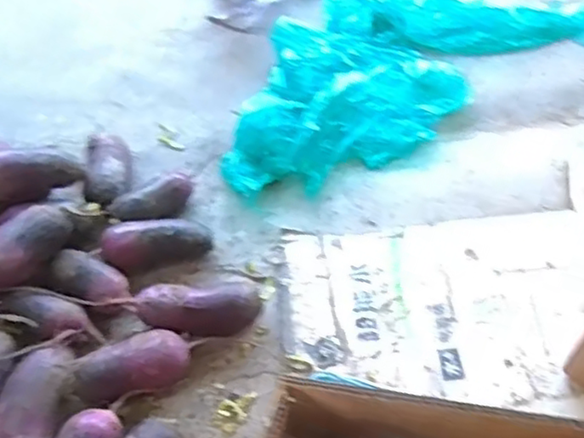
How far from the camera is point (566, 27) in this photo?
3.724 feet

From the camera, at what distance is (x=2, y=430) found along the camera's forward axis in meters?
0.736

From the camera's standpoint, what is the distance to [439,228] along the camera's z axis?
905 mm

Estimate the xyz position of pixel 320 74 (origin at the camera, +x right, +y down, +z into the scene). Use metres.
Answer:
(0.047, -0.221, 1.018)

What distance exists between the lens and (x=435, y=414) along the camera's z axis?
1.368 ft

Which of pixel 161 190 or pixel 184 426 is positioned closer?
pixel 184 426

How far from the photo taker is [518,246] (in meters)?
0.872

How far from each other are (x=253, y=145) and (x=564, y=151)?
0.475 meters

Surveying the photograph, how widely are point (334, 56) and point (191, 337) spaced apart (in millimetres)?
501

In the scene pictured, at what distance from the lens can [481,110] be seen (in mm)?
1044

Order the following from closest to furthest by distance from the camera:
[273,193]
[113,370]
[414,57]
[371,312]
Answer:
[113,370]
[371,312]
[273,193]
[414,57]

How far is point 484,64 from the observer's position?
109.3cm

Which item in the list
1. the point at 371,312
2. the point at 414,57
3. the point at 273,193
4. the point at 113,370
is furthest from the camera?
the point at 414,57

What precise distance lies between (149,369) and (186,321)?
0.070 metres

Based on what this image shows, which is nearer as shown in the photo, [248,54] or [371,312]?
[371,312]

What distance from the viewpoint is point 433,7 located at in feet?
3.700

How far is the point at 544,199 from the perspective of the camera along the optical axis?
0.918 meters

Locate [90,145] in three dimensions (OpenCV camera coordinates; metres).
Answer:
(-0.270, -0.099, 0.961)

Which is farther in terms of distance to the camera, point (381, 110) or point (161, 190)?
point (381, 110)

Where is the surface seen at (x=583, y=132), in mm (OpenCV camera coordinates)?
(470, -141, 1005)

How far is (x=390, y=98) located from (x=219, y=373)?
0.495m

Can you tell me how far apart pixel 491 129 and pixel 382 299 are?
372 mm

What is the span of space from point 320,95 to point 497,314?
0.414 m
